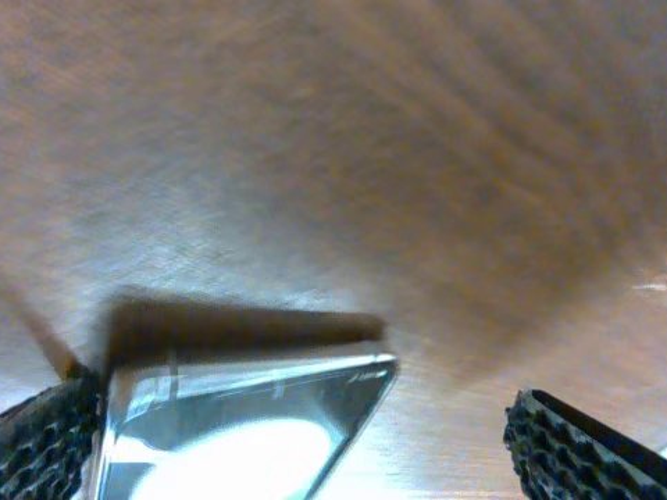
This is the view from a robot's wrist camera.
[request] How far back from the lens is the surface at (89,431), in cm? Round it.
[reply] about 9 centimetres
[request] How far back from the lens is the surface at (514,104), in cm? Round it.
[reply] about 9 centimetres
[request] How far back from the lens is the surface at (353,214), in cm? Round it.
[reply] about 9 centimetres
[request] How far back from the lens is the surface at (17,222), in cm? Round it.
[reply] about 7 centimetres
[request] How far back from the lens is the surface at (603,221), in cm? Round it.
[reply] about 13 centimetres
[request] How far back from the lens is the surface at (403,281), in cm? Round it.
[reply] about 11 centimetres
